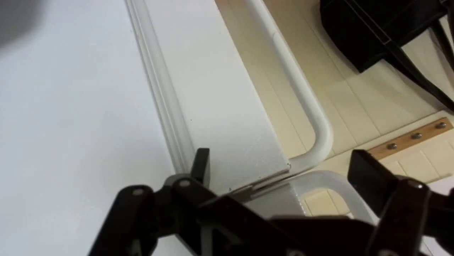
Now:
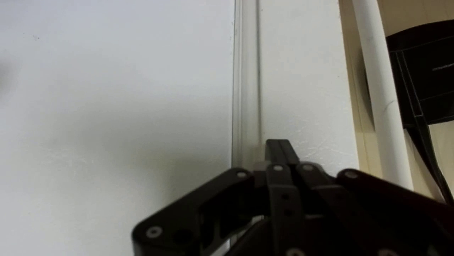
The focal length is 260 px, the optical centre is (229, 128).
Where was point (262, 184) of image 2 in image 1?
on the gripper
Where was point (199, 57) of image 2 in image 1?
[118, 68]
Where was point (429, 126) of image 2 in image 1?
[402, 47]
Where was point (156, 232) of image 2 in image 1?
on the gripper
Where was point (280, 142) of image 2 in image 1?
on the gripper
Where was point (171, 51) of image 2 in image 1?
[97, 73]
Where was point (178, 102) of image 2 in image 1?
[114, 107]
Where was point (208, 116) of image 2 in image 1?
[138, 107]
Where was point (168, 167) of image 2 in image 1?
[120, 157]
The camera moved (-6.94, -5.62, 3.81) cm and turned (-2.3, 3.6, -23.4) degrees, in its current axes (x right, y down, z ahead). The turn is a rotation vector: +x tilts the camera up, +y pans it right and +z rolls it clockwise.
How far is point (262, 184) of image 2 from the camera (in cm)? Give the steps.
Match in image 1: it moves with the camera, so can't triangulate
Depth ≈ 12.2 cm
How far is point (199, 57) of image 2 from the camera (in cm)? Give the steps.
Match in image 1: (118, 68)
Lens distortion: small
Without the rotation = (118, 68) rotated by (2.3, -3.6, 23.4) degrees = (134, 11)
Parallax in x = 134 - 199 = -65 px
Pixels from centre = 134 - 229 = -95 px
Depth = (focal length · move right - pixels from centre · move ahead) / parallax = (260 · (-6.94) - (-95) · 3.81) / (-65) = (-1804.4 - (-361.95)) / (-65) = -1442.45 / (-65) = 22.2 cm
